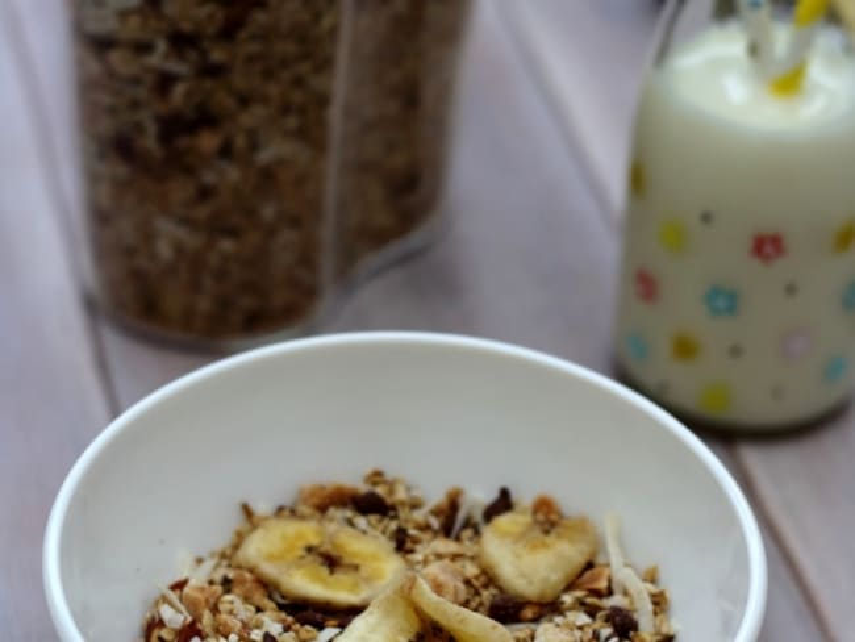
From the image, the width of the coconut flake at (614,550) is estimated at 0.003 m.
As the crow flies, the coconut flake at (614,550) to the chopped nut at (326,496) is 0.063 m.
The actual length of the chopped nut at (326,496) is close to 0.013 m.
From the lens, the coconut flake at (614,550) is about 0.468 m away.
